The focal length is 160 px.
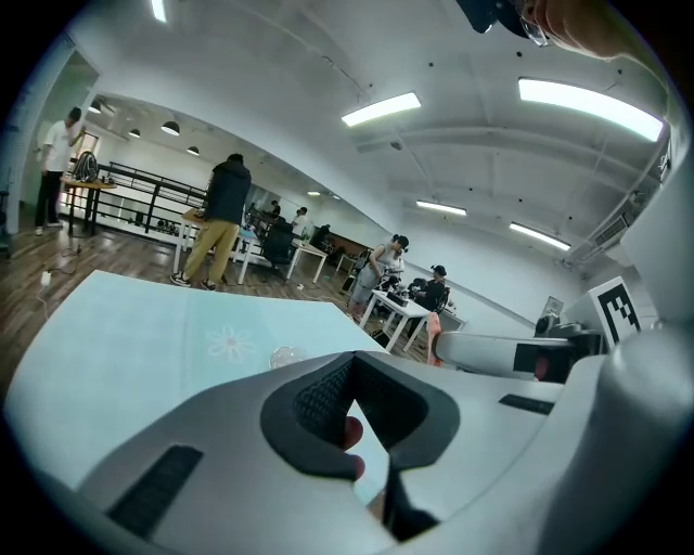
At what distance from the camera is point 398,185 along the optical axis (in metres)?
4.063

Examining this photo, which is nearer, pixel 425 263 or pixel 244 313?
pixel 244 313

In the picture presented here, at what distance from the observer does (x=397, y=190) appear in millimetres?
4145

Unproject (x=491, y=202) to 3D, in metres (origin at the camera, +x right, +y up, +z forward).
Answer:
(2.978, 1.526, 2.600)

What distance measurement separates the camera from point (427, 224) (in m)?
4.534

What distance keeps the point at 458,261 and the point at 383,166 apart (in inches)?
122.80

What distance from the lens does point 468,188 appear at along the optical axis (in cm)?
269.0

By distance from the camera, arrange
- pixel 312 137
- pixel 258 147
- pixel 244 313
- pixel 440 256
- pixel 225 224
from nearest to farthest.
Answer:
pixel 244 313, pixel 225 224, pixel 258 147, pixel 312 137, pixel 440 256

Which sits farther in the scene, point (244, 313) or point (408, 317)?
point (408, 317)

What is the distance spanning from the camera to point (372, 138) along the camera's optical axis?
272.7 cm

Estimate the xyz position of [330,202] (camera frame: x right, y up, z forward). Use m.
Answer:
(-0.635, 2.525, 5.349)

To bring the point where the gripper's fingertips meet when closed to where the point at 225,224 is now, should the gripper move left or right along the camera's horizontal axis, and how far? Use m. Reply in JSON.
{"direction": "left", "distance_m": 1.227}

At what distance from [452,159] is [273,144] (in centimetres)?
313.0

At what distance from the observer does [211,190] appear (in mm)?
1211

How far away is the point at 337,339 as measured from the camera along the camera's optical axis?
0.672 metres

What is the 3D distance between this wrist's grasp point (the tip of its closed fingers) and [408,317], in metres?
1.728

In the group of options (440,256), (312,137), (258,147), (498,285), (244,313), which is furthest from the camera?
(440,256)

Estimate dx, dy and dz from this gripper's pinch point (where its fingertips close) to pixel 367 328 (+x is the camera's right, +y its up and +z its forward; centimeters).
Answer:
(28.0, -79.1, 237.4)

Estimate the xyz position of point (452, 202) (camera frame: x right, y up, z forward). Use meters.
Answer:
(2.587, 1.823, 3.483)

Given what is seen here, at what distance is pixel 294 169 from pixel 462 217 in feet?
13.849

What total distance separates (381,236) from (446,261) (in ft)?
7.089

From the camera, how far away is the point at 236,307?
553mm

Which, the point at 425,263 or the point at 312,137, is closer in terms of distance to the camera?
the point at 312,137

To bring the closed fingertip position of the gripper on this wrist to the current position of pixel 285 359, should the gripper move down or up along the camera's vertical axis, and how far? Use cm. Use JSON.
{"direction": "down", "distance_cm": 19.4}

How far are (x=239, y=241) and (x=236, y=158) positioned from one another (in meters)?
1.512

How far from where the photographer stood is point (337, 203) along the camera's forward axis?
5335 millimetres

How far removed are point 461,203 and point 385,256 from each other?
2.839m
